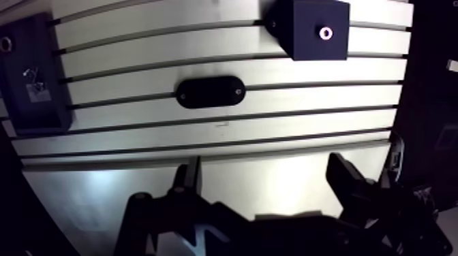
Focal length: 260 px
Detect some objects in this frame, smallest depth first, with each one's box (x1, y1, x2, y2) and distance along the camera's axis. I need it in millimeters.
1. metal ring: [319, 27, 333, 40]; 277 mm
2. black box: [264, 0, 350, 61]; 278 mm
3. black box: [0, 14, 72, 135]; 382 mm
4. black oval plate: [175, 76, 246, 109]; 384 mm

